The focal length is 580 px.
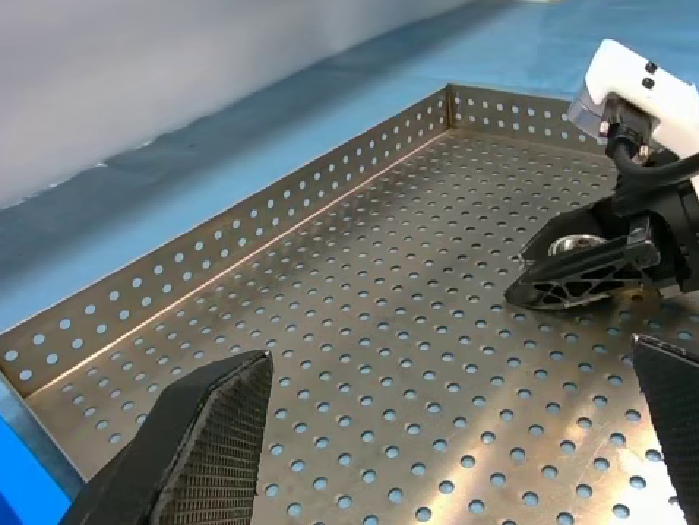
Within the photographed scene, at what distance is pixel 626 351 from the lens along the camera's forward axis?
9.88 inches

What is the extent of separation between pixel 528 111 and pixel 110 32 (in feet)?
1.29

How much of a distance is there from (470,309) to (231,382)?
0.717 ft

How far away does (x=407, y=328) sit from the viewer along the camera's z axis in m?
0.29

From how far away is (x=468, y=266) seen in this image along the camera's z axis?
32.1 centimetres

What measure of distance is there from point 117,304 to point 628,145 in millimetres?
275

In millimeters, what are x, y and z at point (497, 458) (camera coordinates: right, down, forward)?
(59, 79, 221)

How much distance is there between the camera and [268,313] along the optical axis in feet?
1.05

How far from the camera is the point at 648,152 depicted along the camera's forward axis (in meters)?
0.24

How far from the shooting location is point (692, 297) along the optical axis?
27.0cm

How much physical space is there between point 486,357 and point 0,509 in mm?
202

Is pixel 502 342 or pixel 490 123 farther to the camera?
pixel 490 123

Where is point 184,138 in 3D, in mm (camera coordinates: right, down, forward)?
(-162, -123, 585)

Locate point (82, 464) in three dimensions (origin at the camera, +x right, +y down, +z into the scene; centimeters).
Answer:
(-11.8, 9.0, 25.8)

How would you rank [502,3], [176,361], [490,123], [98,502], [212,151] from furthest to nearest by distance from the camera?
[502,3] > [212,151] > [490,123] > [176,361] > [98,502]

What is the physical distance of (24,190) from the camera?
1.774 ft

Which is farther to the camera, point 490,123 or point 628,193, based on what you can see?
point 490,123

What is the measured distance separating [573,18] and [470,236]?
19.76 inches

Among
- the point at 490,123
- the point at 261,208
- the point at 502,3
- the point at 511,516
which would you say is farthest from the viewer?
the point at 502,3

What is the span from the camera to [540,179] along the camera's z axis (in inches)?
15.25

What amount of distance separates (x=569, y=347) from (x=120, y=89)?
49.9 centimetres

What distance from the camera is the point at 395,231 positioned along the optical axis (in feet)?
1.19

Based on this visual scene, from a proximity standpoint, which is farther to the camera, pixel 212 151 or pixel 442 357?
pixel 212 151
